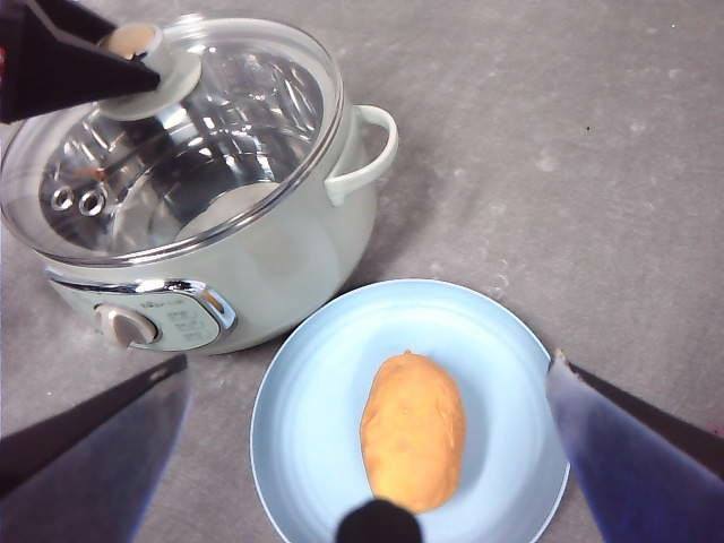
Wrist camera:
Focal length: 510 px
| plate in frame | Y |
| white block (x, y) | Not found |
